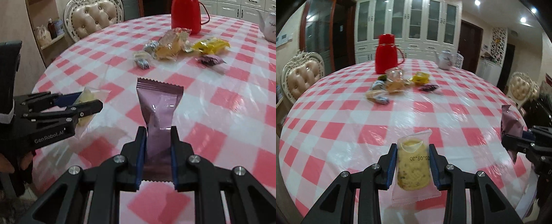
Input: How far does the point at (160, 155) lie from the point of view of this shot? (in mm) Number only.
Output: 102
Input: Pick the nearer of the point at (83, 134) and the tufted chair at (95, 15).
Output: point at (83, 134)
Input: Work out whether the point at (209, 41) or the point at (150, 104) is the more distant one.
Output: point at (209, 41)
Input: Based on this photo, what's the distance between the tufted chair at (95, 15) and the point at (268, 188)? (in mm) Number only.
Output: 1383
Input: Could you figure out which of the point at (268, 188) and the point at (267, 18) is farther away?
Output: point at (267, 18)
Input: Check: the point at (155, 9) nearer than 4000 mm to camera?
Output: yes
Input: What's the 3D distance the point at (155, 9) to the point at (209, 41)? (in mm) Number only.
Output: 2423
Input: How much distance lies between the point at (83, 134) and the point at (150, 104), point to point? (in mm) Number only.
Output: 181
